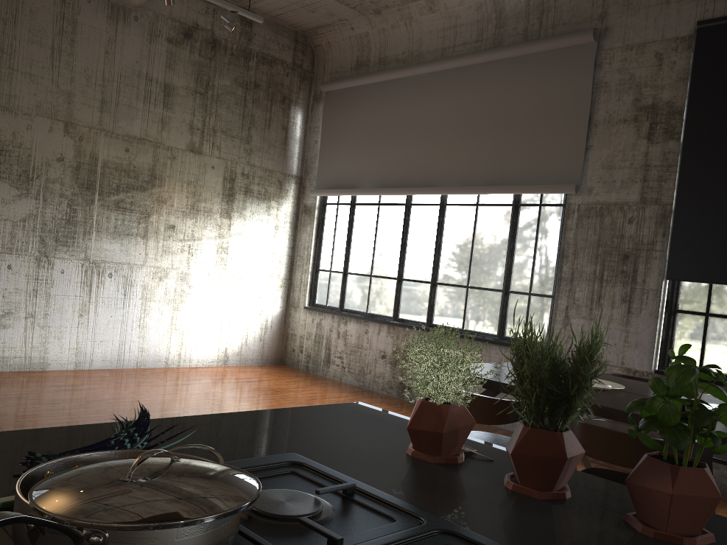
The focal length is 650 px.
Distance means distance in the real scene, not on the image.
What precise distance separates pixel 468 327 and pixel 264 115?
4541mm

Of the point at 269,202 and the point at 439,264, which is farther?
the point at 269,202

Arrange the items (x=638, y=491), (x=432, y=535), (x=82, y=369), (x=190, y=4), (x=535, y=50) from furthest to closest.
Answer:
(x=190, y=4) → (x=82, y=369) → (x=535, y=50) → (x=638, y=491) → (x=432, y=535)

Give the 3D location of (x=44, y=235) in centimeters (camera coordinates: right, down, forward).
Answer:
(-384, -45, 787)

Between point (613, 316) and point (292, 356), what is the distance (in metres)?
5.30

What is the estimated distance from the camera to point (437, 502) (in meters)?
1.08

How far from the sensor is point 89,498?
26.9 inches

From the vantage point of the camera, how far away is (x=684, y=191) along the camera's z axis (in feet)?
20.9

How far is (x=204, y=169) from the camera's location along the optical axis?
9313 millimetres

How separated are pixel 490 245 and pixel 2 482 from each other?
7.39 meters

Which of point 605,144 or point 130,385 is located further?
point 130,385

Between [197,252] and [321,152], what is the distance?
250cm

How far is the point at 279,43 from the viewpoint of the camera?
10048 millimetres

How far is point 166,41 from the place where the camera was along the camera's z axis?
8787 mm

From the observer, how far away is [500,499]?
113cm

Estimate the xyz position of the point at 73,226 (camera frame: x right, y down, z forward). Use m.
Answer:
(-3.60, -0.57, 8.10)

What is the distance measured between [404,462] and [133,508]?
2.33 feet

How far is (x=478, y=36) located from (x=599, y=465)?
530 centimetres

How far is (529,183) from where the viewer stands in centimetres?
752

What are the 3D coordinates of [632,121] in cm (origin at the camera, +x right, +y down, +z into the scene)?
(277, -155, 678)

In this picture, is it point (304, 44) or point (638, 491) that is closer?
point (638, 491)

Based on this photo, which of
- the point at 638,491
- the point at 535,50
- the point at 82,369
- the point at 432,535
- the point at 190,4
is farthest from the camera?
the point at 190,4

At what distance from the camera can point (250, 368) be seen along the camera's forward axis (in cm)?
983
